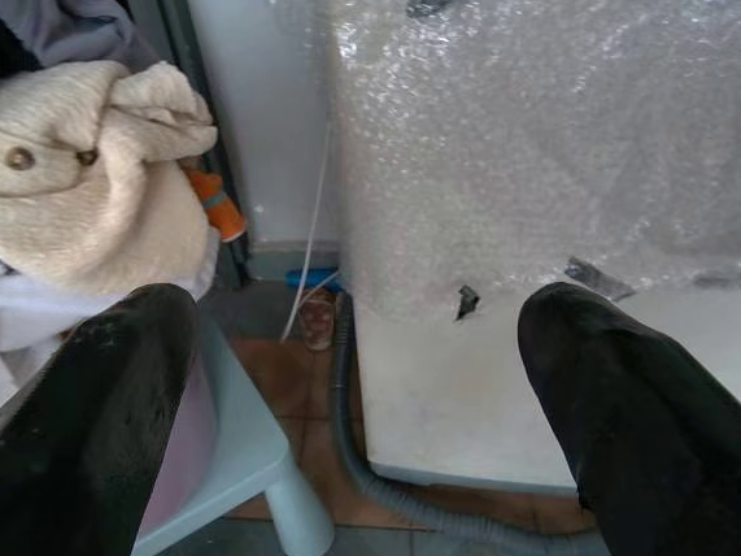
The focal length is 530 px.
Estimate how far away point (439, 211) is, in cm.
38.5
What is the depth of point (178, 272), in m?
0.37
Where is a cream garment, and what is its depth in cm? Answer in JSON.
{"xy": [61, 177], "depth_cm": 29.5}
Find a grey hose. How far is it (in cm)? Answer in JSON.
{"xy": [479, 530], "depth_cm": 77.7}
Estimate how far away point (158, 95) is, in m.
0.33
